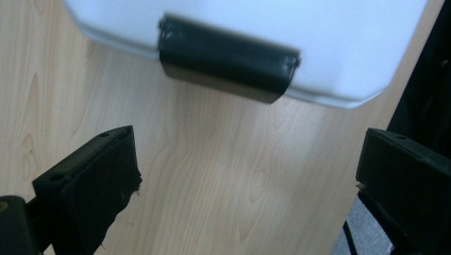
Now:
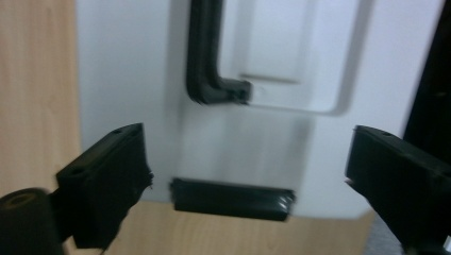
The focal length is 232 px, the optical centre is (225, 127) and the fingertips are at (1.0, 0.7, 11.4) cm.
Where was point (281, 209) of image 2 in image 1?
[282, 73]
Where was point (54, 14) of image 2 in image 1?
out of view
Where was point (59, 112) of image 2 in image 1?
[45, 12]
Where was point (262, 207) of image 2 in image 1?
[263, 68]
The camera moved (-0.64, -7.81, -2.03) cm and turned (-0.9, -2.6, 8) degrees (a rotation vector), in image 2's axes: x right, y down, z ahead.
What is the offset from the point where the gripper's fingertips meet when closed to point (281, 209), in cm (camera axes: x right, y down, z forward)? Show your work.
Match in image 1: (282, 73)
Lens distortion: small
With the camera's turn undone = (282, 73) rotated by (0.9, 2.6, -8) degrees = (285, 60)
Shift in y = 60 - 209 = -149 px
Pixels from centre = 60 - 127 = -67 px
Depth = (focal length * move down - pixels from centre * move ahead) / shift = (232 * (-7.81) - (-67) * (-2.03)) / (-149) = (-1811.92 - 136.01) / (-149) = -1947.93 / (-149) = 13.1 cm
Right of the camera = (x - centre x) * depth / focal length = (281 - 225) * 13.1 / 232 = 3.2 cm
Down from the camera = (y - centre y) * depth / focal length = (209 - 127) * 13.1 / 232 = 4.6 cm
From the fingertips = (right, down, depth) - fingertips = (3.2, 4.6, 13.1) - (1.0, 0.7, 11.4) = (2.2, 3.9, 1.7) cm
Would closing now pinch that exact spot? no
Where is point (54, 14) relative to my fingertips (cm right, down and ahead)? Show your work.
Match in image 1: out of view, so can't triangulate
Depth by eye ~ 24.1 cm
Right of the camera ~ -18.0 cm
Down from the camera ~ -12.0 cm
From the fingertips = (right, down, depth) - fingertips = (-18.0, -12.0, 24.1) - (1.0, 0.7, 11.4) = (-19.0, -12.7, 12.7) cm
Would closing now pinch that exact spot? no
